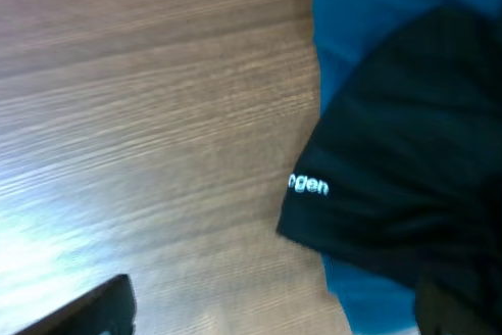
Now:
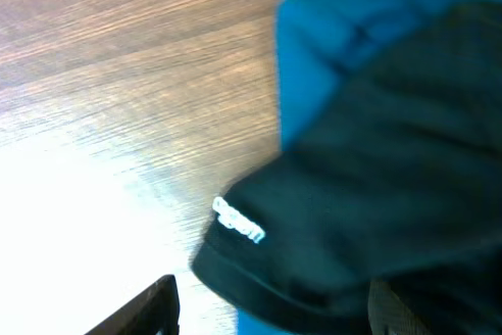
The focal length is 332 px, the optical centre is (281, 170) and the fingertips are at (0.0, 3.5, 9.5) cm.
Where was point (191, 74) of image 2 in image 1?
[212, 67]
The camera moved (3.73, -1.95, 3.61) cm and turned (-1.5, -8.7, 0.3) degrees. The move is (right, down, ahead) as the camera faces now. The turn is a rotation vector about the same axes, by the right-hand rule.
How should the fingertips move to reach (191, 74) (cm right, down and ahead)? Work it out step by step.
Same point in image 1: (212, 67)
Lens distortion: small
Corrected for the turn = (212, 67) rotated by (1.5, 8.7, -0.3) degrees = (262, 60)
Parallax in x = 262 - 191 = 71 px
Pixels from centre = 262 - 281 = -19 px
Depth = (focal length · move right - pixels from centre · move ahead) / parallax = (332 · 3.73 - (-19) · 3.61) / 71 = (1238.36 - (-68.59)) / 71 = 1306.95 / 71 = 18.4 cm
Right of the camera = (x - centre x) · depth / focal length = (191 - 281) · 18.4 / 332 = -5.0 cm
Down from the camera = (y - centre y) · depth / focal length = (74 - 170) · 18.4 / 332 = -5.3 cm
From the fingertips = (right, down, depth) - fingertips = (-5.0, -5.3, 18.4) - (0.0, 3.5, 9.5) = (-5.0, -8.8, 8.9) cm
Between the fingers? no
